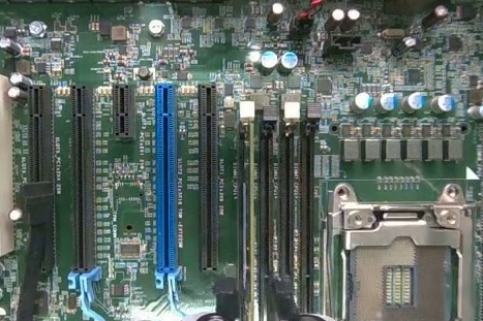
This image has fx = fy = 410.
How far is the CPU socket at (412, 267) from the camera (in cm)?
21.2
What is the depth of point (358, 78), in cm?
20.6
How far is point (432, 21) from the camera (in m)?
0.20
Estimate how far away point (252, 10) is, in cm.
20.4
